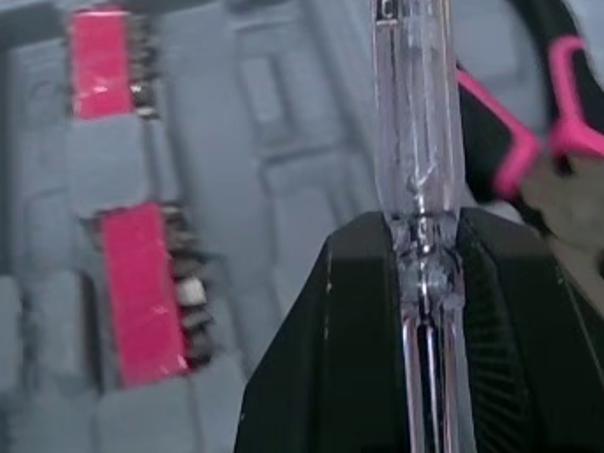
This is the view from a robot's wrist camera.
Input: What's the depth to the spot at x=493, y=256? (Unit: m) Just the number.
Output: 0.079
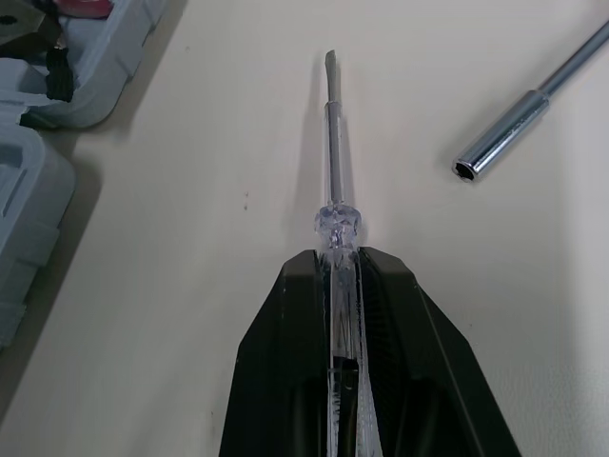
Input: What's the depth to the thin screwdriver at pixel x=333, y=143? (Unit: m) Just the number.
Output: 0.116
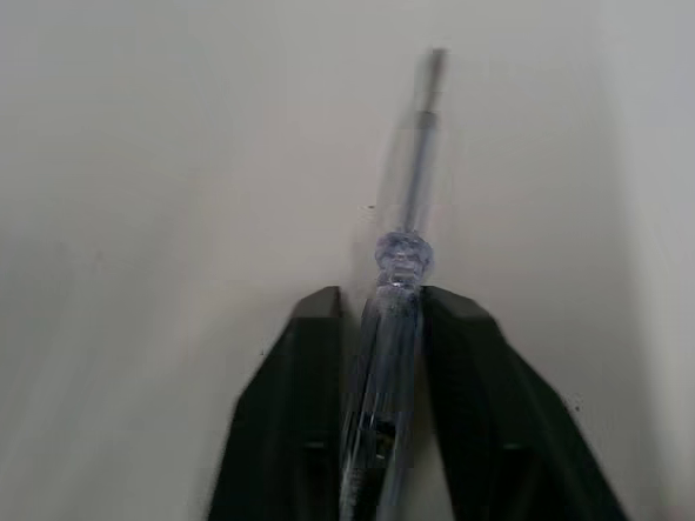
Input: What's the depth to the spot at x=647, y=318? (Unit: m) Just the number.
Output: 0.095
